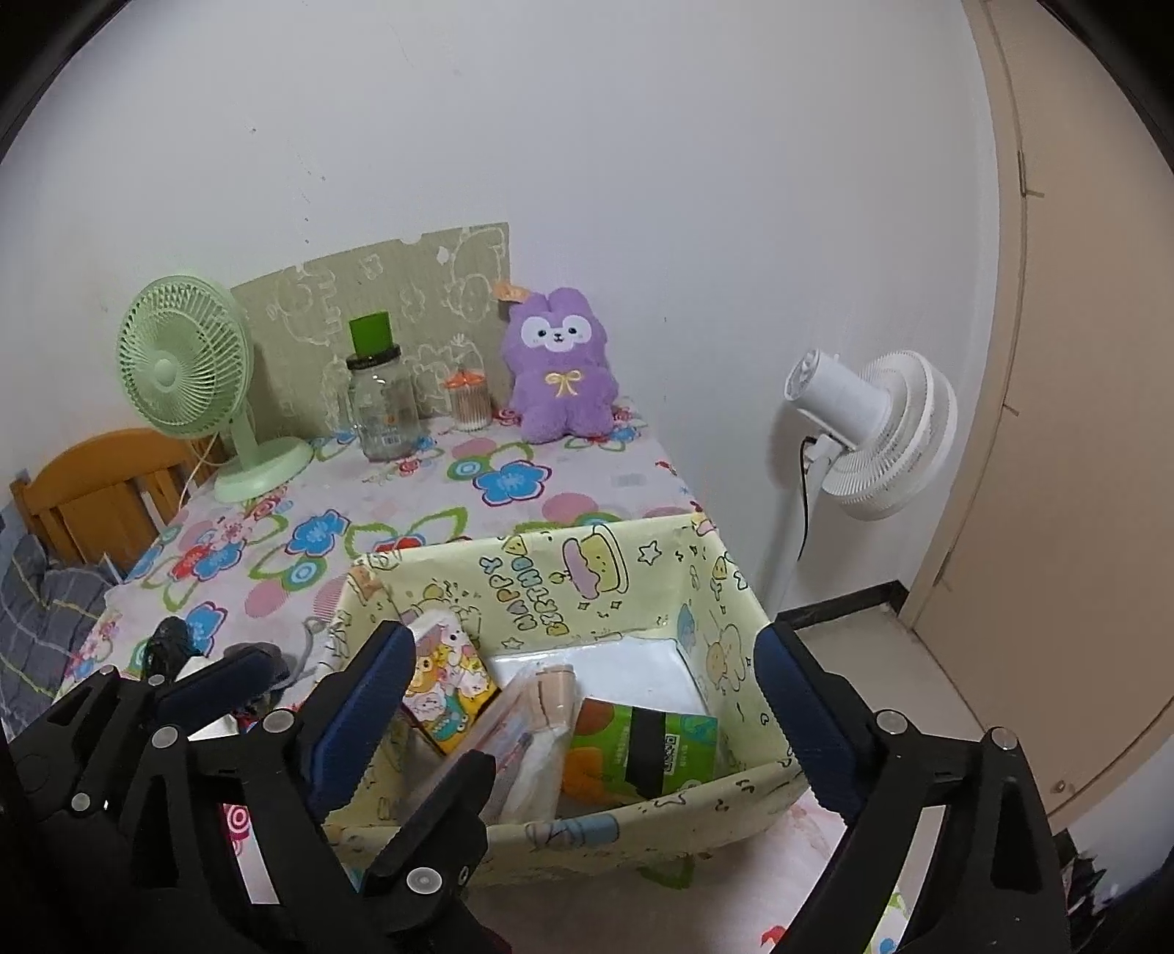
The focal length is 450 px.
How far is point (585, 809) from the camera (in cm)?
18.1
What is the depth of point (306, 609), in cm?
32.6
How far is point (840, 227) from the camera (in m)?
0.582
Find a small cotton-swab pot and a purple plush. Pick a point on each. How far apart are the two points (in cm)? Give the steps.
Small cotton-swab pot: at (470, 401), depth ~ 58.8 cm
Purple plush: at (562, 368), depth ~ 54.0 cm
Difference across the image ~ 13.0 cm
Depth difference = 58.8 - 54.0 = 4.8 cm
Straight-line distance = sqrt(difference across the image**2 + depth difference**2) = sqrt(13.0**2 + 4.8**2) = 13.9 cm
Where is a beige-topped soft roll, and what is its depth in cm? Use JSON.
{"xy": [547, 709], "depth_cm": 19.8}
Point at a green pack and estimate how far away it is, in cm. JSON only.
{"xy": [646, 749], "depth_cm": 19.1}
